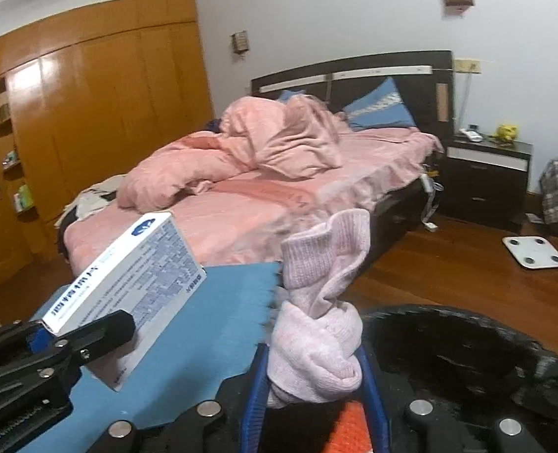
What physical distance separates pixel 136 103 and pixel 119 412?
338.3 cm

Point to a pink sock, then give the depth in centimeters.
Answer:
(318, 311), 11.3 centimeters

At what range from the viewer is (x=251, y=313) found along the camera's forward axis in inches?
16.18

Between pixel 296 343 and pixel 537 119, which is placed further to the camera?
pixel 537 119

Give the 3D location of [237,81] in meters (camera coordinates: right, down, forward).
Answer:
(-0.492, -1.626, 3.091)

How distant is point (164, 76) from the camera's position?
9.998 ft

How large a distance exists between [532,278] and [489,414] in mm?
1143

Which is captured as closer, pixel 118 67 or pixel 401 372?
pixel 401 372

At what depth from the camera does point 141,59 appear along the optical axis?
2.794m

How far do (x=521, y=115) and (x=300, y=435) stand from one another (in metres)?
1.991

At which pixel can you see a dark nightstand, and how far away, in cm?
(486, 173), 133.7 cm

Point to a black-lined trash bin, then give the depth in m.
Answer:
(486,357), 0.254 m

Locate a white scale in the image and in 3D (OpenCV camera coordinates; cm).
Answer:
(534, 252), at (124.6, 7.7, 110.6)

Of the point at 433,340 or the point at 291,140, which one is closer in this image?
the point at 433,340

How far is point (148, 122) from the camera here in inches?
120.87

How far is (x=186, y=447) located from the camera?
2.22 inches

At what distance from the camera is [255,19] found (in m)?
2.532

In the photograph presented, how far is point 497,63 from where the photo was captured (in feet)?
4.273

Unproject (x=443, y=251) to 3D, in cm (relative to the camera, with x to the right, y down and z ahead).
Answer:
(78.8, 10.1, 131.2)

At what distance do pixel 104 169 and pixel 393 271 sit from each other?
9.715ft

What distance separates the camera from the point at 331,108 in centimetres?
228.1
